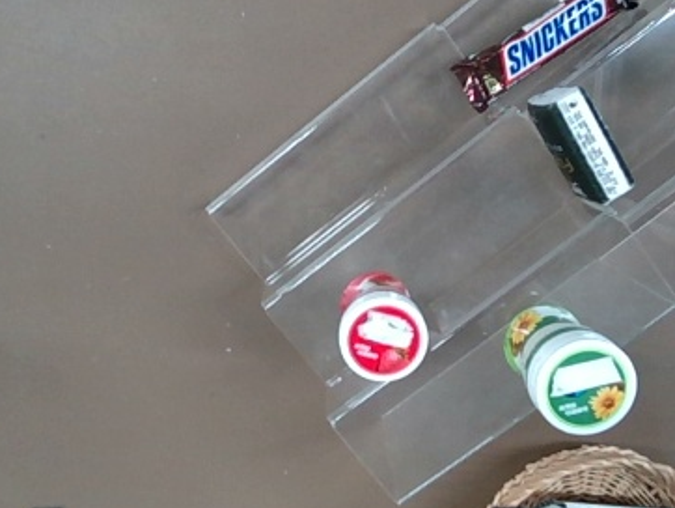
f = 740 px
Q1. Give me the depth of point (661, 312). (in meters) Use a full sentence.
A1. The distance between the lens and point (661, 312) is 0.506 meters.

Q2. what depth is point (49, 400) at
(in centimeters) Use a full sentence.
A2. Seen from the camera, point (49, 400) lies at a depth of 63.0 centimeters.

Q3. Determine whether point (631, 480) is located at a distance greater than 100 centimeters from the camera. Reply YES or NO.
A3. NO

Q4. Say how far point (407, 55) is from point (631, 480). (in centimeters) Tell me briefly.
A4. Straight-line distance, point (407, 55) to point (631, 480): 39.6 centimeters.

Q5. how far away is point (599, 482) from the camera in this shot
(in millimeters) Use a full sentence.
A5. Point (599, 482) sits 627 millimeters from the camera.

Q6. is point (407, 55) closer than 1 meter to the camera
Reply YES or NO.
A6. YES

